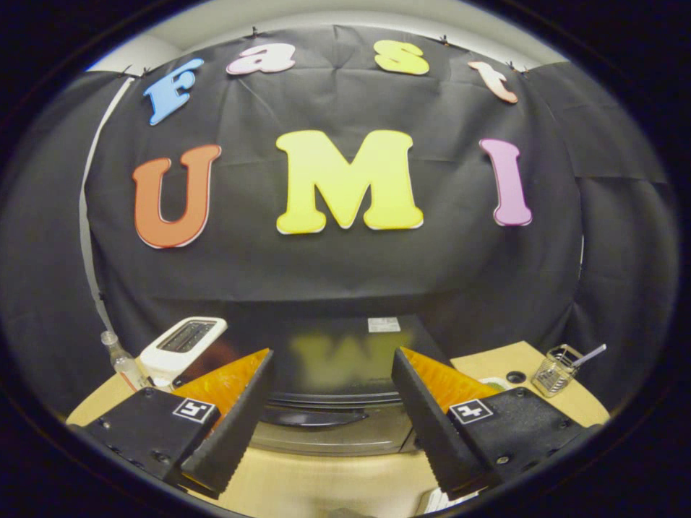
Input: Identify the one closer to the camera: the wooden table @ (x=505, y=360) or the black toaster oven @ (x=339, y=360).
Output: the black toaster oven
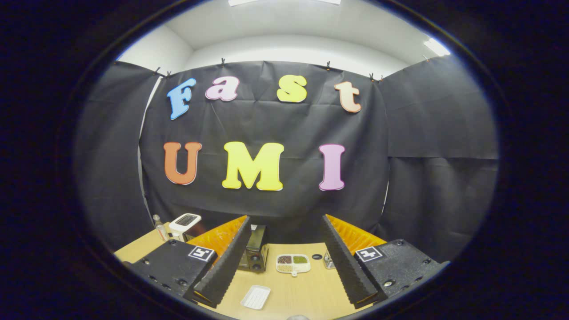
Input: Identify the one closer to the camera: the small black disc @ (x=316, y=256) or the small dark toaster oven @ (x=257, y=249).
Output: the small dark toaster oven
